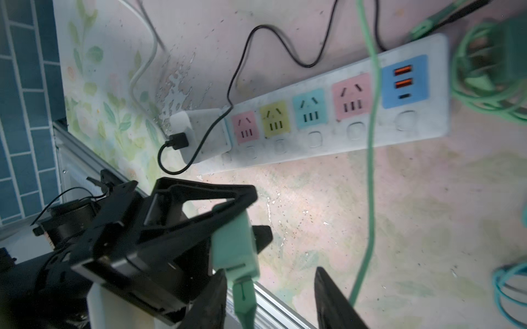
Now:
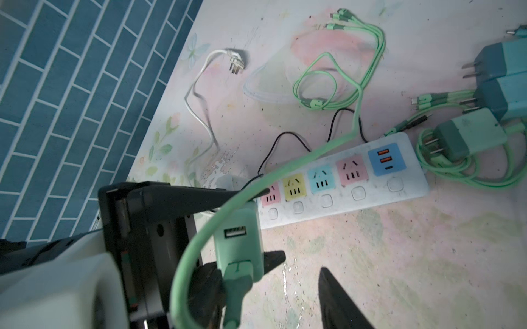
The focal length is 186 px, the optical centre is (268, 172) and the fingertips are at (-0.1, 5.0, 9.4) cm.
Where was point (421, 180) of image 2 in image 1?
[442, 116]
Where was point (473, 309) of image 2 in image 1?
[443, 237]
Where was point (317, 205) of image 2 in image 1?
[303, 145]
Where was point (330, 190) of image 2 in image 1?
[320, 126]
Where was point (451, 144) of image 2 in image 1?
[511, 59]
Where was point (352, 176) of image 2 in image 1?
[352, 107]
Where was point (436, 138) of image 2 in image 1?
[490, 45]
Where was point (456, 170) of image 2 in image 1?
[496, 99]
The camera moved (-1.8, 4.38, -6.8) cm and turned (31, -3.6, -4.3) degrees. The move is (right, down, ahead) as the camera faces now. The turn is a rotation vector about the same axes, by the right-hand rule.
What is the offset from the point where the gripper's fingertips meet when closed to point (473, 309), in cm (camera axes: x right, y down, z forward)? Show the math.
In image 1: (443, 237)
Lens distortion: small
With the camera's turn undone = (443, 237) rotated by (-31, 3.6, 4.3) degrees = (560, 440)
Disparity in y = 440 - 309 = 131 px
Pixels from centre = 440 - 172 = 268 px
Depth = (focal length * move down - pixels from centre * move ahead) / disparity = (186 * 4.38 - 268 * (-6.8)) / 131 = (814.68 - (-1822.4)) / 131 = 2637.08 / 131 = 20.1 cm
Right of the camera ≈ 22.5 cm
Down from the camera ≈ 13.9 cm
Offset = (right, down, depth) - fingertips = (22.5, 13.9, 20.1) - (-0.1, 5.0, 9.4) = (22.6, 8.9, 10.7) cm
If I closed now, would that point be between the fingertips? no
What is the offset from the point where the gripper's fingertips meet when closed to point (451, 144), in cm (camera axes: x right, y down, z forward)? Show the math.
In image 1: (511, 59)
Lens distortion: small
With the camera's turn undone = (511, 59) rotated by (-31, 3.6, 4.3) degrees = (512, 184)
Disparity in x = 512 - 451 = 61 px
Pixels from centre = 512 - 268 = 244 px
Depth = (focal length * move right - pixels from centre * move ahead) / disparity = (186 * (-1.8) - 244 * (-6.8)) / 61 = (-334.8 - (-1659.2)) / 61 = 1324.4 / 61 = 21.7 cm
Right of the camera ≈ 21.5 cm
Down from the camera ≈ -3.1 cm
Offset = (right, down, depth) - fingertips = (21.5, -3.1, 21.7) - (-0.1, 5.0, 9.4) = (21.6, -8.1, 12.3) cm
If I closed now, would that point be between the fingertips? no
